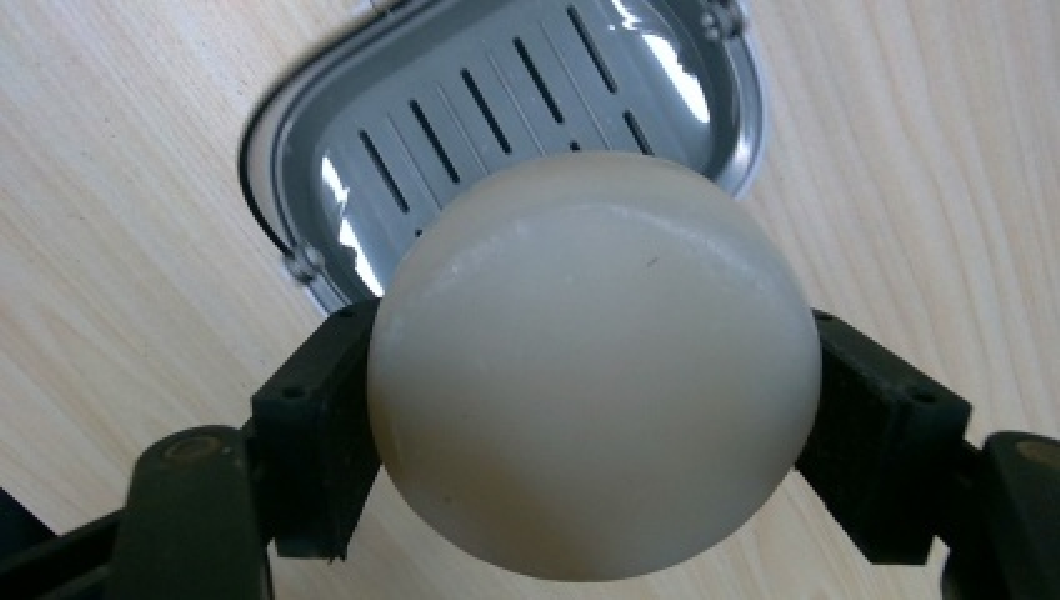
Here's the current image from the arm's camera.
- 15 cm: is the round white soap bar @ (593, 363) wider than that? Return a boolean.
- false
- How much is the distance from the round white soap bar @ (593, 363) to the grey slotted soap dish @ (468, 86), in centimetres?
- about 12.9 cm
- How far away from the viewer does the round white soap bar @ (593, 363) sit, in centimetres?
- about 7.0 cm
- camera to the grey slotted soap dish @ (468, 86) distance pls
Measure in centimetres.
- about 17.1 cm
